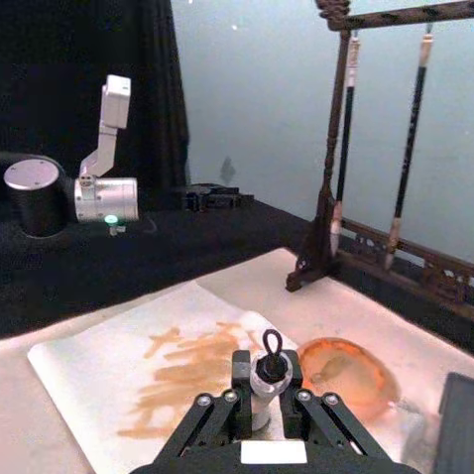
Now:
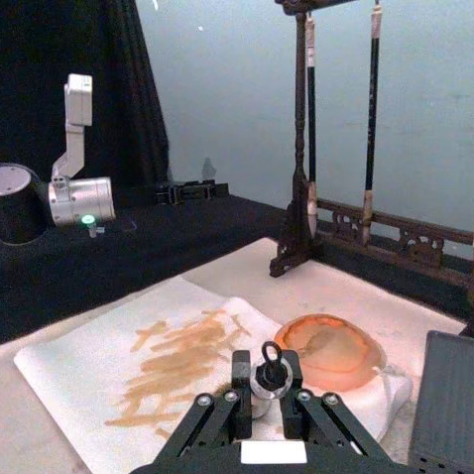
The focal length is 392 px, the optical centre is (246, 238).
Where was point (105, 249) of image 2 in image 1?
[122, 246]
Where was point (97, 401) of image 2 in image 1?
[109, 408]
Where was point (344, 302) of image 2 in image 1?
[360, 327]
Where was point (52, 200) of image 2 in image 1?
[77, 198]
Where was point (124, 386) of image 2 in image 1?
[136, 394]
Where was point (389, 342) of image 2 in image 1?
[404, 375]
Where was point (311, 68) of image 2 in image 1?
[351, 88]
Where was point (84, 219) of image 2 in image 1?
[107, 219]
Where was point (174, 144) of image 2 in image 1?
[194, 141]
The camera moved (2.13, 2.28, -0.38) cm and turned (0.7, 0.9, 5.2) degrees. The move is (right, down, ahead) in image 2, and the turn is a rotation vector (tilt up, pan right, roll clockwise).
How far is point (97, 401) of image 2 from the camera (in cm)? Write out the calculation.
Match in image 1: (109, 408)
Lens distortion: small
Without the rotation = (109, 408) rotated by (-0.7, -0.9, -5.2) degrees = (118, 427)
Shift in y = 427 − 401 = 26 px
Pixels from centre = 427 − 238 = 189 px
Depth = (focal length × move down − pixels from centre × move ahead) ÷ shift = (392 × 2.28 − 189 × (-0.38)) ÷ 26 = (893.76 − (-71.82)) ÷ 26 = 965.58 ÷ 26 = 37.1 cm
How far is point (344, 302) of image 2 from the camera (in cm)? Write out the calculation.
Match in image 1: (360, 327)
Lens distortion: small
Without the rotation = (360, 327) rotated by (-0.7, -0.9, -5.2) degrees = (361, 321)
Shift in y = 321 − 302 = 19 px
Pixels from centre = 321 − 238 = 83 px
Depth = (focal length × move down − pixels from centre × move ahead) ÷ shift = (392 × 2.28 − 83 × (-0.38)) ÷ 19 = (893.76 − (-31.54)) ÷ 19 = 925.3 ÷ 19 = 48.7 cm
